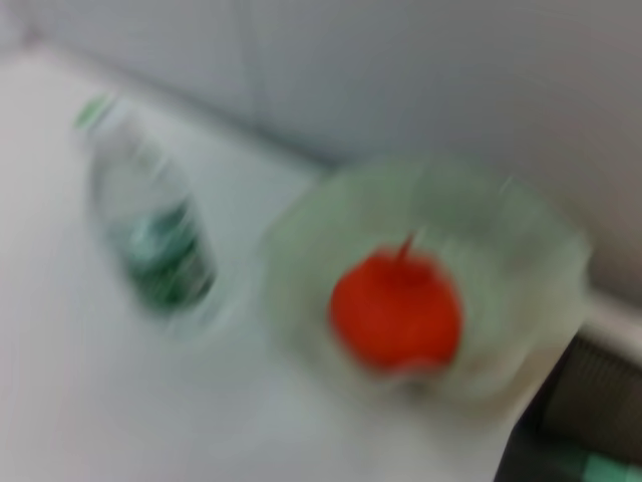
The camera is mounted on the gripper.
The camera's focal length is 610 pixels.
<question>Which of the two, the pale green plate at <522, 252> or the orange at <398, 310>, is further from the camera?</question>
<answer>The pale green plate, by depth.</answer>
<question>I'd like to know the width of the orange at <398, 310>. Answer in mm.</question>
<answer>76 mm wide.</answer>
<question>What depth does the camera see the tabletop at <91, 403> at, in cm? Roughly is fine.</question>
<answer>About 40 cm.</answer>
